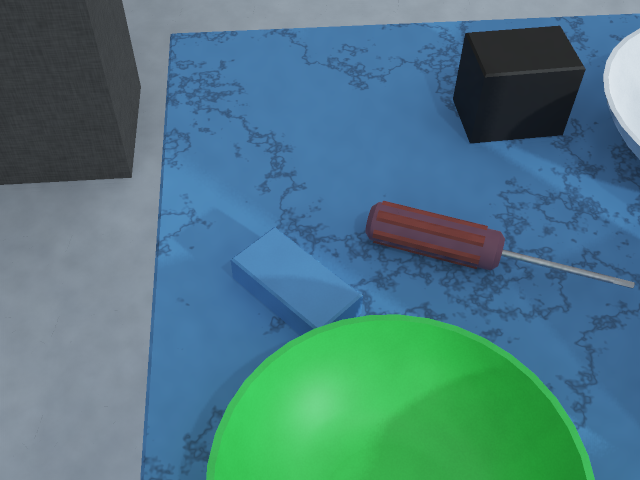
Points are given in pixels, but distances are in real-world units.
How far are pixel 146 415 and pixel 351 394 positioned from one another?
0.094 meters

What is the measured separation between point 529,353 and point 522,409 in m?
0.057

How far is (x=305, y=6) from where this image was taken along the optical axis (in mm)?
2208

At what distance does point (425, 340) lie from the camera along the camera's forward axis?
32.6 centimetres

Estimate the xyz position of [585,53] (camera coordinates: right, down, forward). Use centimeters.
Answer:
(18.3, -12.8, 51.4)

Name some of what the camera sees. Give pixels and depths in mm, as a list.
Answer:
- block (294, 283): 364 mm

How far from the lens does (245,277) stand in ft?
1.227

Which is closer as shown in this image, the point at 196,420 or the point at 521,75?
the point at 196,420

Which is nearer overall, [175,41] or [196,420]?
[196,420]

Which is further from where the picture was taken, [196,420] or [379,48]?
[379,48]

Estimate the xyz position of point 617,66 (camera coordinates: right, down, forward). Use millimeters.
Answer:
(178, -104, 446)

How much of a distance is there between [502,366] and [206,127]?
0.242 metres

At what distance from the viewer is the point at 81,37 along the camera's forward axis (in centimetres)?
144.6

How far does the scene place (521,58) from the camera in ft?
1.391

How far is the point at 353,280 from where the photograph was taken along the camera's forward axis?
38.8 cm

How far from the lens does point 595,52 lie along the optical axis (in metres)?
0.515

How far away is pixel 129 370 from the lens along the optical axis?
1.426 m

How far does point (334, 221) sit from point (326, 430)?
0.128 meters
